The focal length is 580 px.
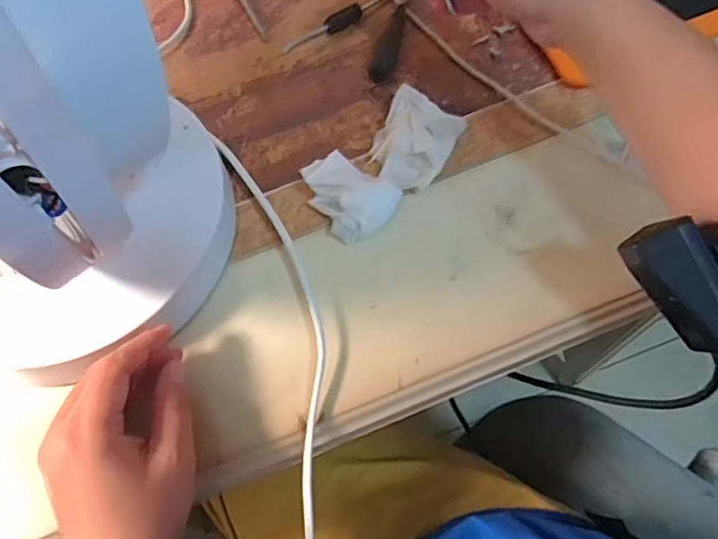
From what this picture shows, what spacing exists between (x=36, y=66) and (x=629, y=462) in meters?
0.556

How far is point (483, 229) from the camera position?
392mm

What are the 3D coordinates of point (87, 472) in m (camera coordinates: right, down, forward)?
(-0.125, 0.093, 0.268)

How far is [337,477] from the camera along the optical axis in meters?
0.483

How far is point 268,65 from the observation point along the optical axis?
0.457m

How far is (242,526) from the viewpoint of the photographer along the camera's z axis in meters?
0.536

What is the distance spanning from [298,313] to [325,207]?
0.243ft

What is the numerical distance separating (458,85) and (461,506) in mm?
317

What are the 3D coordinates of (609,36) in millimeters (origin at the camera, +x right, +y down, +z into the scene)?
(131, -122, 308)

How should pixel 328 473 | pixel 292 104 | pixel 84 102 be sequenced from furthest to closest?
pixel 328 473
pixel 292 104
pixel 84 102

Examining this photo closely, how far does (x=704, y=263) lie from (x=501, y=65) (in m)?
0.228

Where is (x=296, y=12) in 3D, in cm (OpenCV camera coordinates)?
(-5.3, -21.4, 48.0)

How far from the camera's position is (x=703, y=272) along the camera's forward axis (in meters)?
0.293

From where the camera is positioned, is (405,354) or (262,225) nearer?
(405,354)

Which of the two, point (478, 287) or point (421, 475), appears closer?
point (478, 287)

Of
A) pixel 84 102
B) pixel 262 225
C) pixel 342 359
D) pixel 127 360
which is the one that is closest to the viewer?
pixel 84 102

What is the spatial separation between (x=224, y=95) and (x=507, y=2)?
220 millimetres

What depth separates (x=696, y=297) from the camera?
0.293 metres

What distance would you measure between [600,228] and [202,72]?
31.8 cm

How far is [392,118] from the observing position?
0.417 meters

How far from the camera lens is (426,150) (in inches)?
15.70

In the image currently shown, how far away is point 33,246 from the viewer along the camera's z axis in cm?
22.3

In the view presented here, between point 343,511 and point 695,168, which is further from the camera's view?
point 343,511
